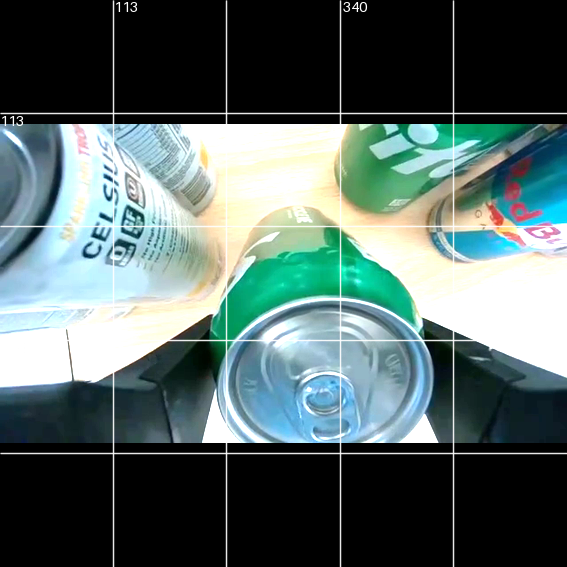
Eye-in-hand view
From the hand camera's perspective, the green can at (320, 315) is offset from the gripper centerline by 0.9 inches up.
